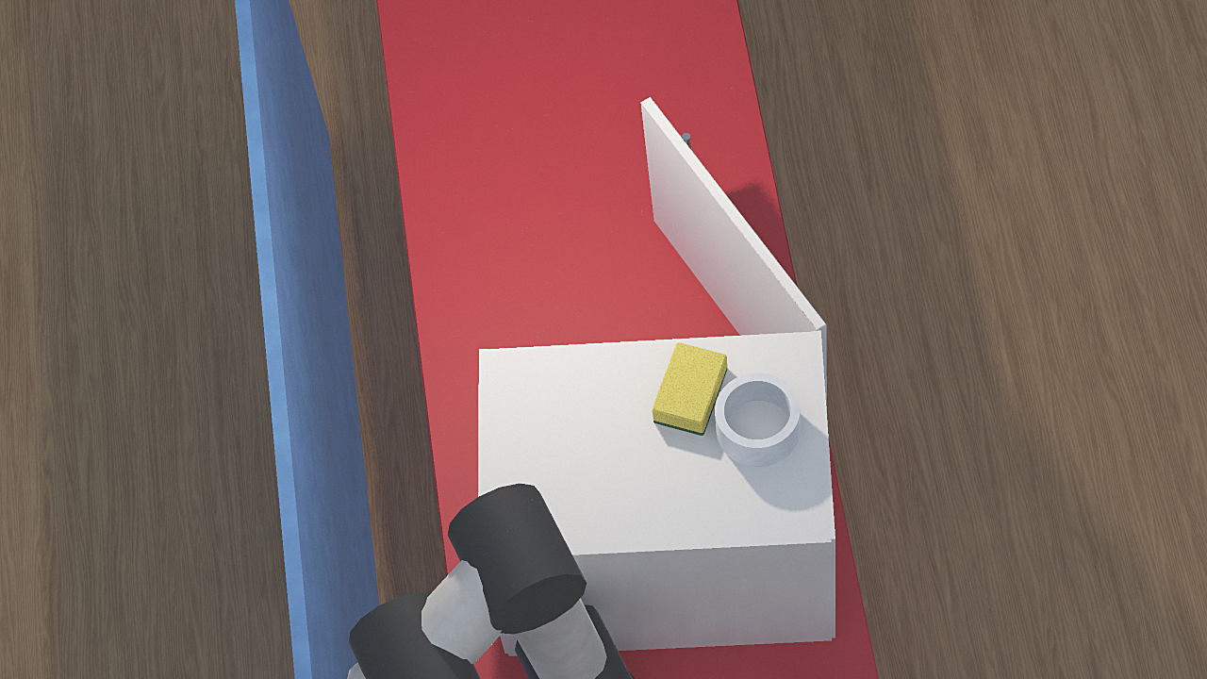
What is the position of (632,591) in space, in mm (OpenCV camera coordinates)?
(34, 294, 3083)

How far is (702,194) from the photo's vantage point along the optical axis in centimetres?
325.2

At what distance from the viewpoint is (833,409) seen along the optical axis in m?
4.149

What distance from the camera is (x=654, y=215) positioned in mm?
3514

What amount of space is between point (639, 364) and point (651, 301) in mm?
378

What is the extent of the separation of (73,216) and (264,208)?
111.4cm

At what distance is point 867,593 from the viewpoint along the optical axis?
3991mm

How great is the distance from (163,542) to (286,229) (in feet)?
2.482

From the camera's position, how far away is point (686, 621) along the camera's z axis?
10.368ft

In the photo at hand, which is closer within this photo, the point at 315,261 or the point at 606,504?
the point at 606,504

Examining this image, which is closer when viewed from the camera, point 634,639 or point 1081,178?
point 634,639

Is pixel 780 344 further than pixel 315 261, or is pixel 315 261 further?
pixel 315 261

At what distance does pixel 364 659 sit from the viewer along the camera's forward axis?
273.7 centimetres

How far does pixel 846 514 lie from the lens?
4058mm

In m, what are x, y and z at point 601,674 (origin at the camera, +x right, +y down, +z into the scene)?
(-0.003, 0.382, 3.011)

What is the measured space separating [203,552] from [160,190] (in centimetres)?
68.5

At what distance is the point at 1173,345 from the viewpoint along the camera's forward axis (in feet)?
13.645
